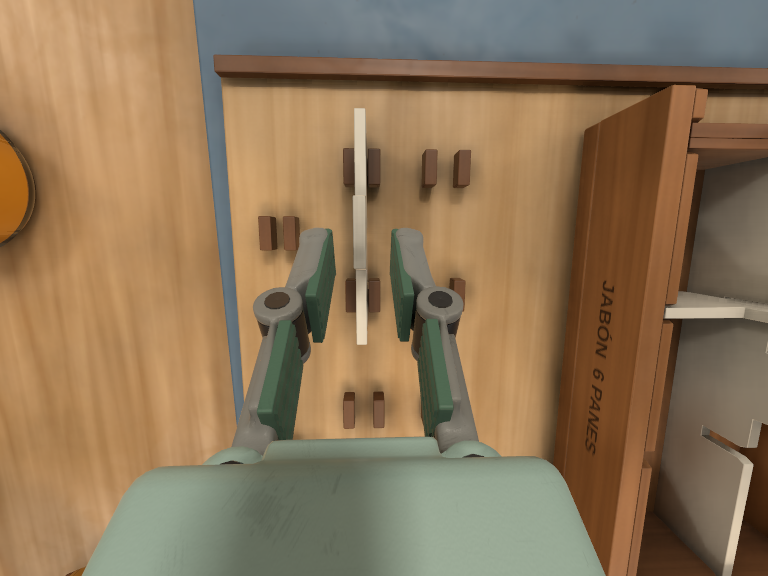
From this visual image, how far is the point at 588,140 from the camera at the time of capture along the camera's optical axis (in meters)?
0.214

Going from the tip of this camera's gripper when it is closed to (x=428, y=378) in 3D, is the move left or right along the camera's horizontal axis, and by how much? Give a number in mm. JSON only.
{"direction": "right", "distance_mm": 21}

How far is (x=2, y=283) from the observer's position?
0.891 feet

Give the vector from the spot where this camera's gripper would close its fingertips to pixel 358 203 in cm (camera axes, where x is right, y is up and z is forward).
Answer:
(-0.3, 3.2, 1.5)

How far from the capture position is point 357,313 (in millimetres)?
184

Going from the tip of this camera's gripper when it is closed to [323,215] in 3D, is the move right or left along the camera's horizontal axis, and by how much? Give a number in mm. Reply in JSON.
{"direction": "left", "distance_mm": 32}

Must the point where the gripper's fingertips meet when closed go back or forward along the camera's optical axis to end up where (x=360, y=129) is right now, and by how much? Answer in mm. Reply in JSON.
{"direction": "forward", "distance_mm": 33}

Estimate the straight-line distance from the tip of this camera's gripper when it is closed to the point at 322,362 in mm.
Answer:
126

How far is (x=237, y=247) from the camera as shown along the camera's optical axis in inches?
8.82

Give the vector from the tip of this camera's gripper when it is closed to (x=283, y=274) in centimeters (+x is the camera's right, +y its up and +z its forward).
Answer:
(-6.1, 0.3, 9.2)

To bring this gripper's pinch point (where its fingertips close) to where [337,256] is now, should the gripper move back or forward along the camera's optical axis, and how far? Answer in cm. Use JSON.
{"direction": "forward", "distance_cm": 9.2}

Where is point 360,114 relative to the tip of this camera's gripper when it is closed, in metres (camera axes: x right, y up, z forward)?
(-0.003, 0.082, 0.031)

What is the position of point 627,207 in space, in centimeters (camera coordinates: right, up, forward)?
(13.6, 4.5, 18.2)

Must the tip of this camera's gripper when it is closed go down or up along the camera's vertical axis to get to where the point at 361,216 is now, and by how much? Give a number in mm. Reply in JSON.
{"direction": "up", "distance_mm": 26}

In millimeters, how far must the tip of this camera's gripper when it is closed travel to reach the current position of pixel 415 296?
30

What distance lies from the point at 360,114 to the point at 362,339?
4.74 inches

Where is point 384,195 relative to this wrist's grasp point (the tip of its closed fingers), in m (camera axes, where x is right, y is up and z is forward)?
(0.010, 0.056, 0.087)

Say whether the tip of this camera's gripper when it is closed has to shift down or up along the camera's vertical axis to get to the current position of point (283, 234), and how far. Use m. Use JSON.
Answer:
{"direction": "up", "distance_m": 0.028}
